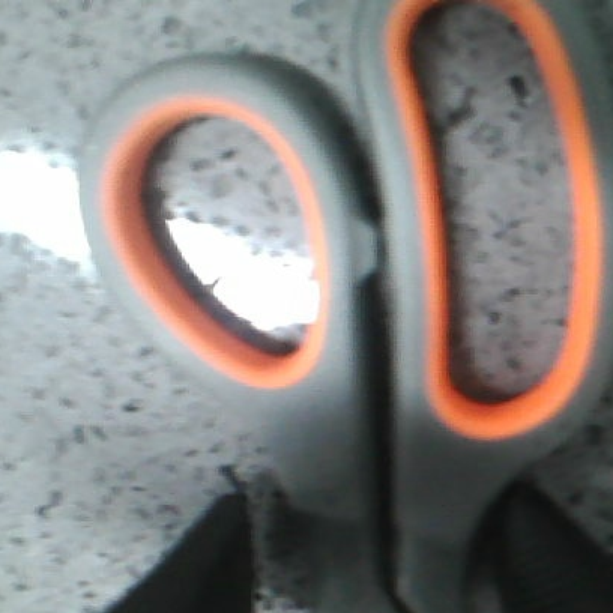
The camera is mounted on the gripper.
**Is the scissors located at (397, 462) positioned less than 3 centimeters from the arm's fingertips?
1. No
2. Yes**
2

